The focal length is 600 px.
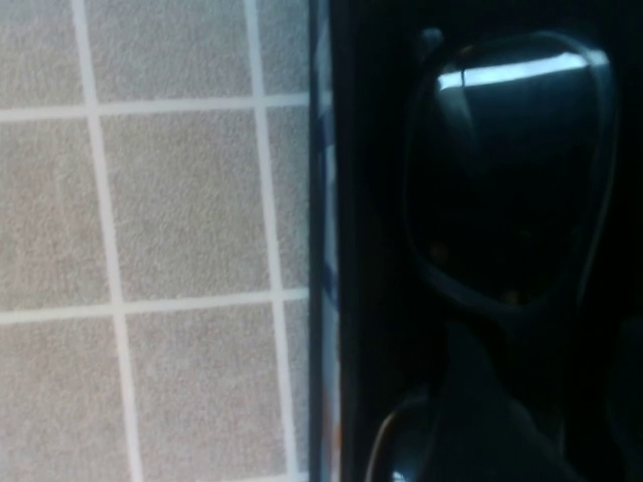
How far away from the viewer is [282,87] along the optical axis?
0.463 feet

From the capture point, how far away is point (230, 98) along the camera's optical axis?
14.4 centimetres

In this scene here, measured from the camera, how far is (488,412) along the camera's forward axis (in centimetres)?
7.6

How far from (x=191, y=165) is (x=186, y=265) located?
2.5 cm

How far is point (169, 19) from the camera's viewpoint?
14.1 cm

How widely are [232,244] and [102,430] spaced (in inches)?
2.29

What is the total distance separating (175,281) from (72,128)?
0.04 metres

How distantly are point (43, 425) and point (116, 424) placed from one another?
1.8cm

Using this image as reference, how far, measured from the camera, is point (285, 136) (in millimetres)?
143

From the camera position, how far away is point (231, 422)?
0.514 feet

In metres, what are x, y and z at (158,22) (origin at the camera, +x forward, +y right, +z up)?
(0.141, -0.036, 0.052)

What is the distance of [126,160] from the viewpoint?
0.14 metres

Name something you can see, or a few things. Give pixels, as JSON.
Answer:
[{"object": "glasses", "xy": [507, 171]}]

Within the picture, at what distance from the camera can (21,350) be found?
15.1cm

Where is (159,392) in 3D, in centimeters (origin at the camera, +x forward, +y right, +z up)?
(15.4, -3.9, -3.7)
